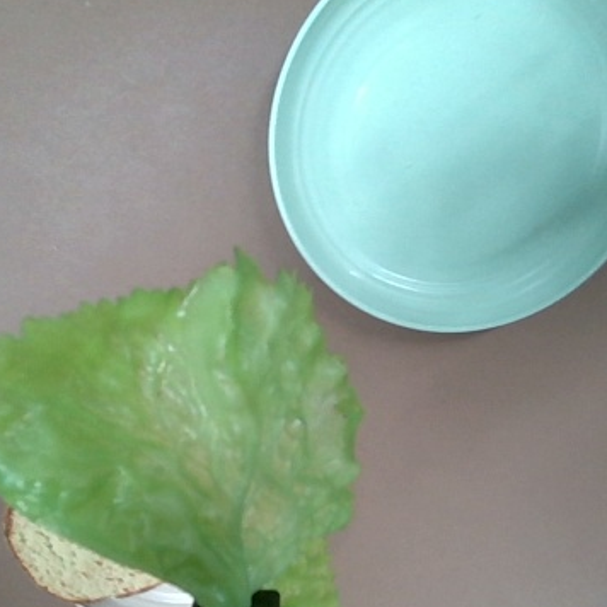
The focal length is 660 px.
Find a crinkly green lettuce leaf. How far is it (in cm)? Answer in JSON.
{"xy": [171, 428], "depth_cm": 14.2}
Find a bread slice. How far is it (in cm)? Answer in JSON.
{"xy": [62, 566], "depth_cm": 44.7}
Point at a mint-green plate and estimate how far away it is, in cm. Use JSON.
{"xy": [468, 135], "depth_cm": 35.2}
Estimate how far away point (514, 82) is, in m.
0.340
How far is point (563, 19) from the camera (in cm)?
32.4
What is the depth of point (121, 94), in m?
0.360
